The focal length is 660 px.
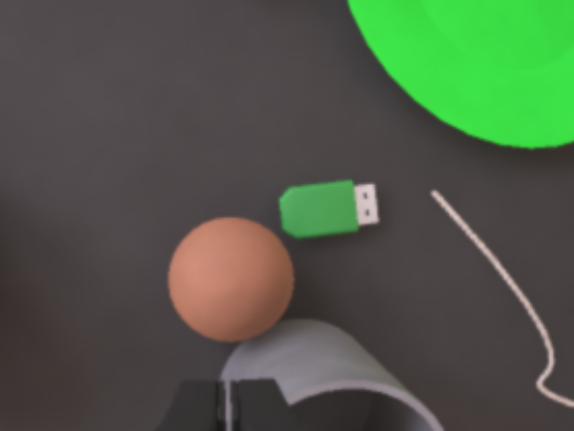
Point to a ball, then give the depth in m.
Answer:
(231, 278), 0.270 m

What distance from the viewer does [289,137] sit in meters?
0.33

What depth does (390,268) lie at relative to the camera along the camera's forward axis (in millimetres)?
337

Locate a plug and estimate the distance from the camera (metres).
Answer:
(328, 208), 0.322 metres

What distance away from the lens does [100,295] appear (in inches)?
12.56

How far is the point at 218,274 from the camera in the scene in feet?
0.89

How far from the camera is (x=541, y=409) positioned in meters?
0.35

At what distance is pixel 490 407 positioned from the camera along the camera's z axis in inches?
13.65
